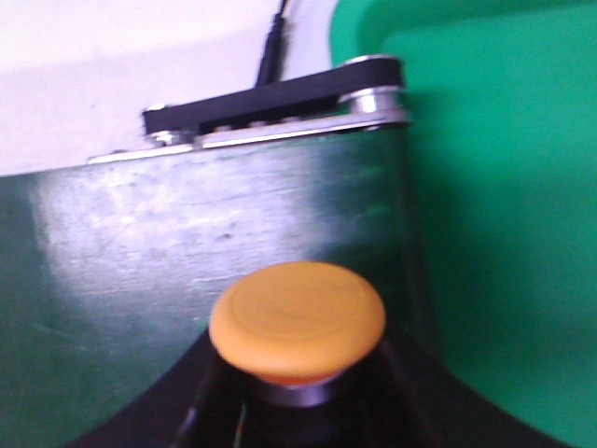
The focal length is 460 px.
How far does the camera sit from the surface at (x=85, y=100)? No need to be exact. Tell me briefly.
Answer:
Approximately 0.27 metres.
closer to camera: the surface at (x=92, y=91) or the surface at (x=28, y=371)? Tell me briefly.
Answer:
The surface at (x=28, y=371), I think.
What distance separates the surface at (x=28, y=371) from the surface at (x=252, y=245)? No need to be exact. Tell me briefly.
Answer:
Somewhere around 0.11 metres.
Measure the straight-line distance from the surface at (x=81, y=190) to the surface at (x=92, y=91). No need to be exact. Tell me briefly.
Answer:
I'd say 0.10 metres.
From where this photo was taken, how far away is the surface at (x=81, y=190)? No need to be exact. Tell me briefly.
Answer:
About 0.19 metres from the camera.
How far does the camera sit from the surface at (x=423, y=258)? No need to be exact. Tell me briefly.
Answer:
The surface at (x=423, y=258) sits about 0.18 metres away.
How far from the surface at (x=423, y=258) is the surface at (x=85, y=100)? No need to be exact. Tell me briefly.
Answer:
Best guess: 0.21 metres.
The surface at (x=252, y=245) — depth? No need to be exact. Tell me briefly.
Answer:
I'd estimate 0.18 metres.
